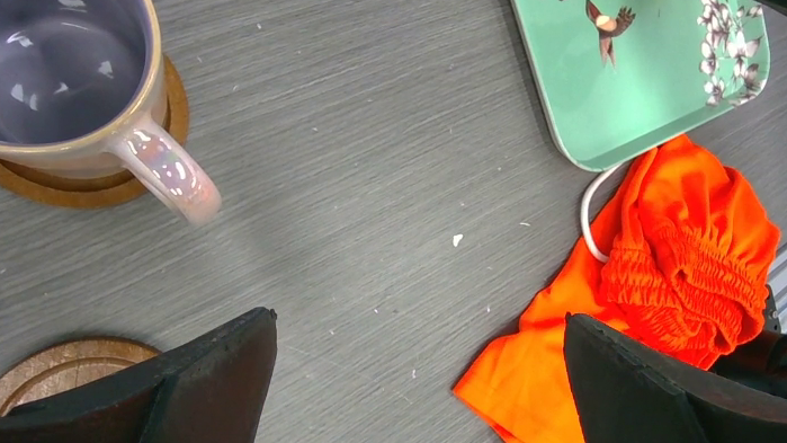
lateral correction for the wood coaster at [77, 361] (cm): left: 18.8
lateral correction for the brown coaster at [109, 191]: left
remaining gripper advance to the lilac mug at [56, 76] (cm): 15.7
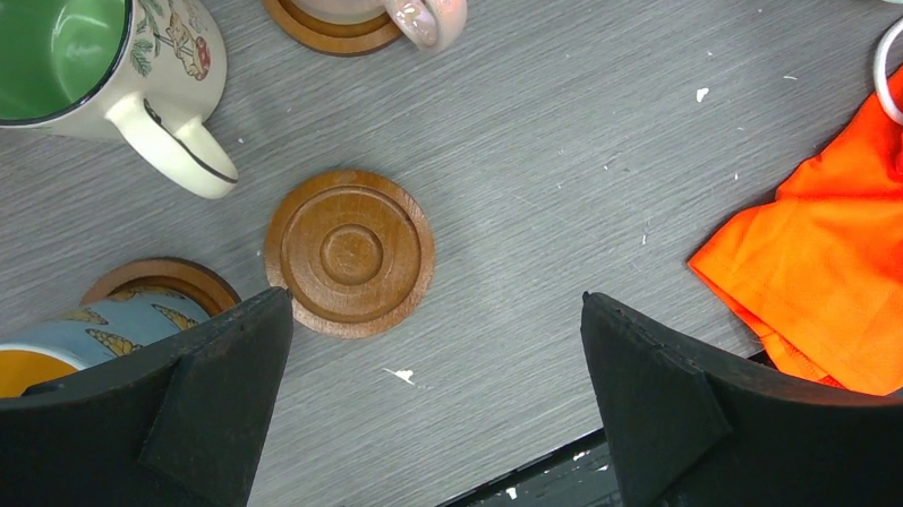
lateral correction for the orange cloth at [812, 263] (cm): right: 25.3
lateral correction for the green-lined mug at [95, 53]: left
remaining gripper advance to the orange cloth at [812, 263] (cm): 11.6
